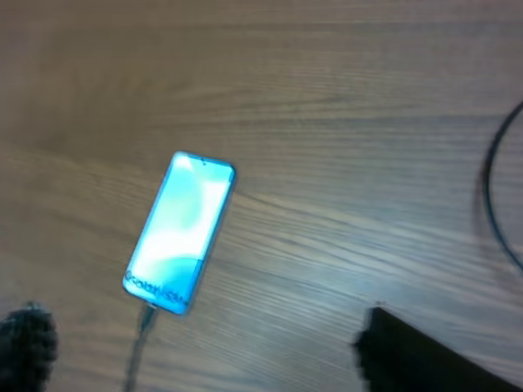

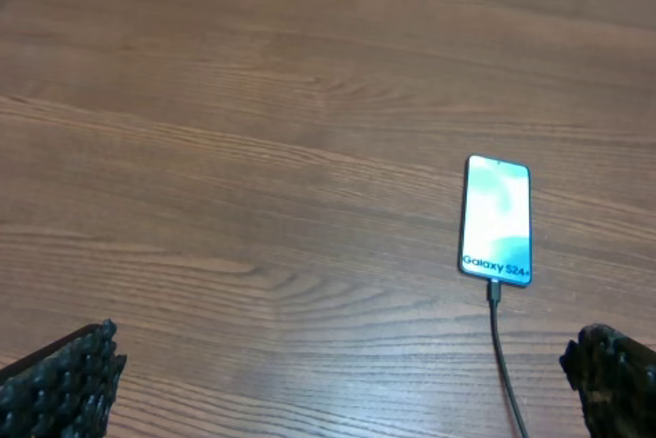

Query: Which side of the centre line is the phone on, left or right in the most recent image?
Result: right
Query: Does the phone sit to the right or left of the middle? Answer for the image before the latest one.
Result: left
